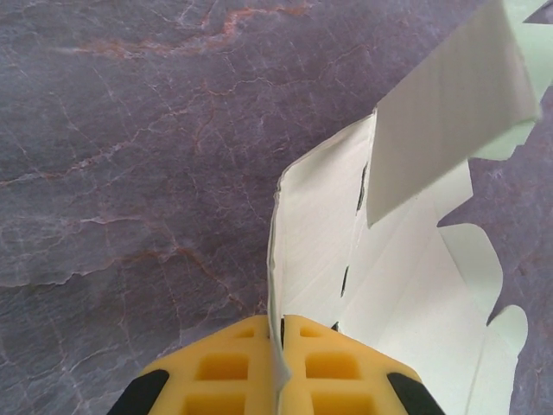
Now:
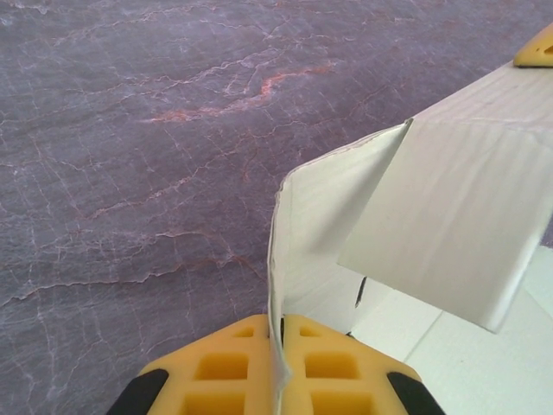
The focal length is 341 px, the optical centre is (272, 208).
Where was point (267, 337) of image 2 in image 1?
on the gripper
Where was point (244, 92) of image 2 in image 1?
[202, 26]
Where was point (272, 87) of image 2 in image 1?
[237, 26]
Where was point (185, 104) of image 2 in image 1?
[123, 32]
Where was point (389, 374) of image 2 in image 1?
on the gripper
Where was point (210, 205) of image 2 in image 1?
[153, 182]
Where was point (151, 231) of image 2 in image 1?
[75, 215]
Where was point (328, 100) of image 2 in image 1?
[299, 55]
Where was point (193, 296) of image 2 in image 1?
[129, 299]
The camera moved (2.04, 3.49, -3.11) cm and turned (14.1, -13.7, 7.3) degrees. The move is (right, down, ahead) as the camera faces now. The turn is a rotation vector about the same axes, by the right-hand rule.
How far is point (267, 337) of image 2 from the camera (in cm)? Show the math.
Match in image 1: it moves with the camera, so can't triangulate
Depth ≈ 7.5 cm
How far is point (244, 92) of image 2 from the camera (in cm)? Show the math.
Match in image 1: (202, 26)
Lens distortion: small
Corrected for the turn = (202, 26) rotated by (-14.1, 13.7, -7.3) degrees = (272, 130)
Disparity in y = 130 − 92 = 38 px
Pixels from centre = 130 − 208 = -78 px
Depth = (focal length × move down − pixels from centre × move ahead) ÷ disparity = (341 × 3.49 − (-78) × (-3.11)) ÷ 38 = (1190.09 − 242.58) ÷ 38 = 947.51 ÷ 38 = 24.9 cm
